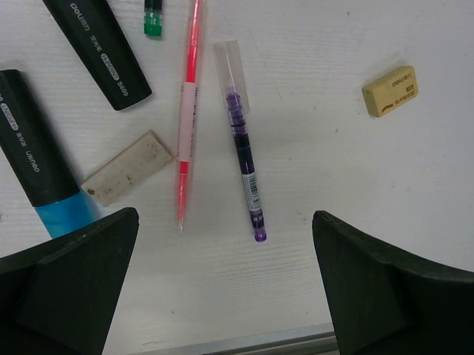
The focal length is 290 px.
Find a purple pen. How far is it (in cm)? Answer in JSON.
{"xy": [226, 52], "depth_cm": 17.1}
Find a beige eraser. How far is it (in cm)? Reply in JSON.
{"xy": [392, 90], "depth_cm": 19.2}
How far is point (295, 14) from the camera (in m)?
0.172
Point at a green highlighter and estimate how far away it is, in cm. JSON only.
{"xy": [152, 16], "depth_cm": 15.1}
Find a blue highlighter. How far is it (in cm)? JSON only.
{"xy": [28, 144], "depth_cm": 15.4}
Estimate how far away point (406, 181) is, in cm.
23.9
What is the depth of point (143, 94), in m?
0.161
